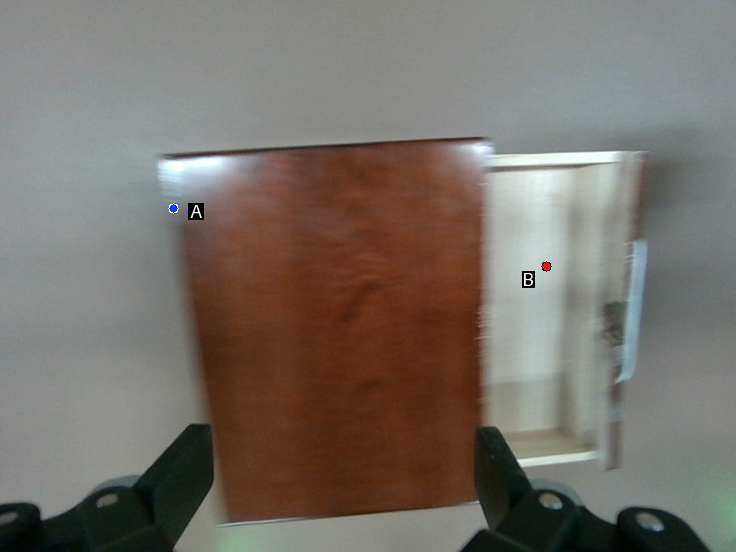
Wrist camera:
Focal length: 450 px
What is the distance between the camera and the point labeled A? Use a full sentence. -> Seen from the camera, the point labeled A lies at a depth of 35.7 centimeters.
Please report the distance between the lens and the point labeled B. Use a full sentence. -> The z-distance from the camera to the point labeled B is 49.2 centimeters.
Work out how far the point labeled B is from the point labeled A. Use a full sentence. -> Measured point to point, the point labeled B and the point labeled A are 38.1 centimeters apart.
